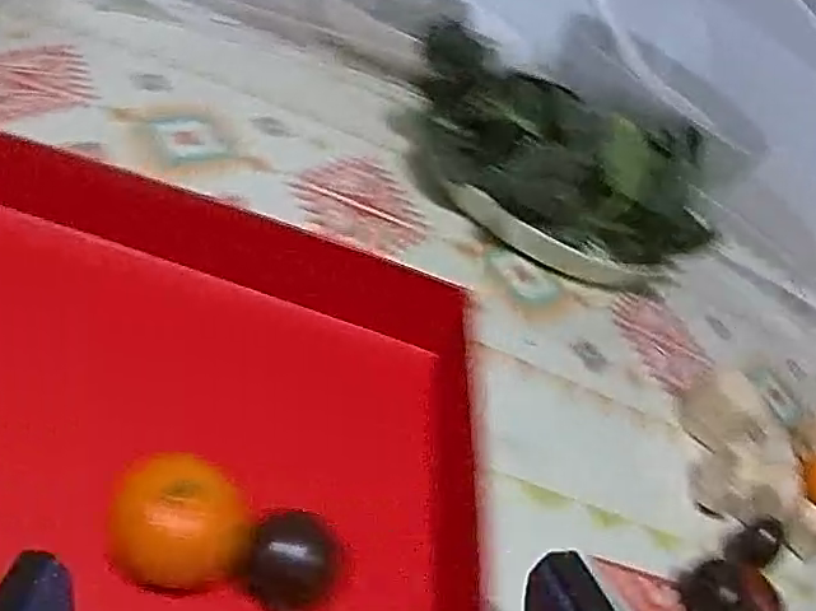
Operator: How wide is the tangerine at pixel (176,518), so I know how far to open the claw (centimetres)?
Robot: 3.7
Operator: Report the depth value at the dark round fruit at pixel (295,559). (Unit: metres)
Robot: 0.204
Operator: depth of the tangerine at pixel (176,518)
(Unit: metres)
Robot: 0.192
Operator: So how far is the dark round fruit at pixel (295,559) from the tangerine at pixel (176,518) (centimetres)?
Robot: 3.5
